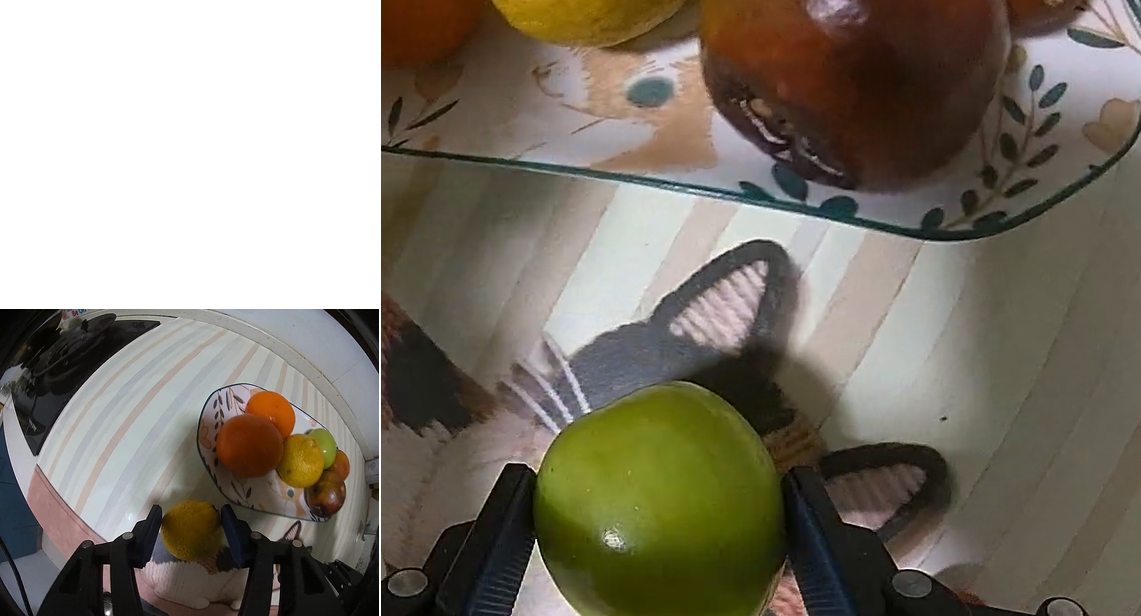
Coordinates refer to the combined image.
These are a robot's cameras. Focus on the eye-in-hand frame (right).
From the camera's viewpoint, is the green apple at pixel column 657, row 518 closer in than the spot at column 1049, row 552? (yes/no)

Yes

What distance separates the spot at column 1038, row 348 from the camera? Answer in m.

It's about 0.12 m away.

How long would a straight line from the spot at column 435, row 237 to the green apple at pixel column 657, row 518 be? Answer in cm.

It comes to 12 cm.

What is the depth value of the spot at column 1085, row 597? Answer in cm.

Close to 12 cm.

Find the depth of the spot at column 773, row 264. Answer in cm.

The spot at column 773, row 264 sits about 14 cm away.

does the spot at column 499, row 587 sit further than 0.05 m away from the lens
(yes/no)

Yes

